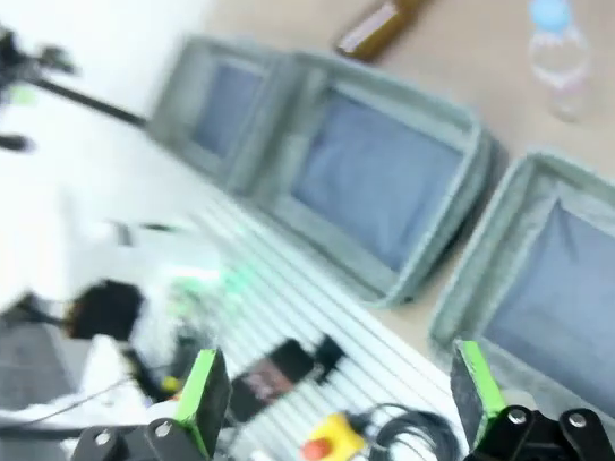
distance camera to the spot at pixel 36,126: 42 in
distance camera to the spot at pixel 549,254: 15 in
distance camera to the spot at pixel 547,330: 14 in
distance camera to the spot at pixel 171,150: 31 in
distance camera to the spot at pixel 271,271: 32 in
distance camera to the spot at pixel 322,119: 23 in
